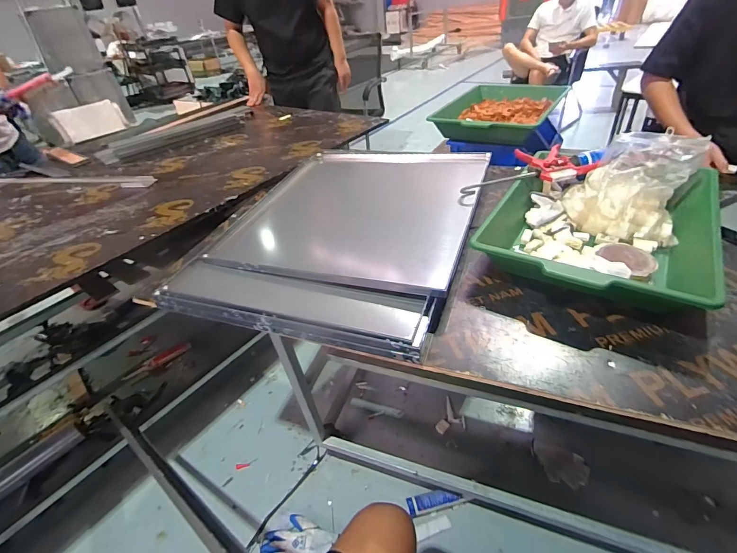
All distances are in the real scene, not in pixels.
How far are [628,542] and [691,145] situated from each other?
2.939ft

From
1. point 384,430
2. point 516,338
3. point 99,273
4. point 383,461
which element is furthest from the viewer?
point 99,273

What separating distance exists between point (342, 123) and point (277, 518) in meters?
1.444

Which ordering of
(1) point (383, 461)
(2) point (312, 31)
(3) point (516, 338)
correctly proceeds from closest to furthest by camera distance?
1. (3) point (516, 338)
2. (1) point (383, 461)
3. (2) point (312, 31)

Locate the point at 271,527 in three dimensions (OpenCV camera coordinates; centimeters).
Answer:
(-27.9, 72.1, 104.4)

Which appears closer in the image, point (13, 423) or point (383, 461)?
point (383, 461)

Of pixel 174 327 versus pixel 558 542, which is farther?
pixel 174 327

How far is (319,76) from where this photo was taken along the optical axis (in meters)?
2.074

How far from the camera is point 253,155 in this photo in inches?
54.08

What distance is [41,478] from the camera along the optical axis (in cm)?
122.7

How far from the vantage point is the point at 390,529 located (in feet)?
2.069

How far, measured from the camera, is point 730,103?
1025 mm

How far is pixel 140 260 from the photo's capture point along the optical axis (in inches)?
58.12

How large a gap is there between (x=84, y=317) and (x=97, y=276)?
68.5cm

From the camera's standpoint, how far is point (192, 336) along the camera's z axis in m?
1.635

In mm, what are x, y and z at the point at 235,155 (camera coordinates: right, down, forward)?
(-512, -465, 1398)

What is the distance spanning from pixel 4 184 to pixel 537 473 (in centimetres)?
218.7

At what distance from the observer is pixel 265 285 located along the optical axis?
0.909 meters

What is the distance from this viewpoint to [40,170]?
4.933 feet

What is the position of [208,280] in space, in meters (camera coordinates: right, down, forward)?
(-0.377, 0.011, 0.855)

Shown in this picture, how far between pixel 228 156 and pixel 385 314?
0.936 metres

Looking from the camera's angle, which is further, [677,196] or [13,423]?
[13,423]
